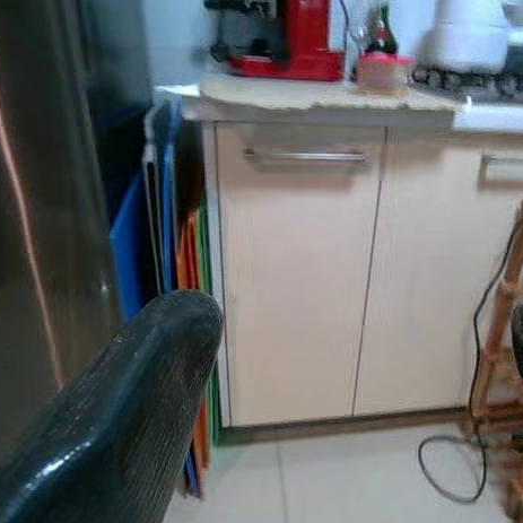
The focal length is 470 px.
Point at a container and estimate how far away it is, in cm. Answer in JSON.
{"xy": [383, 73], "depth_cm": 85.0}
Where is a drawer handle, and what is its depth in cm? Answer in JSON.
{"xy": [352, 158], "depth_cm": 80.6}
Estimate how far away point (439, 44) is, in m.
1.110
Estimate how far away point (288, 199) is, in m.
0.834
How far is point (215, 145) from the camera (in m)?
0.766
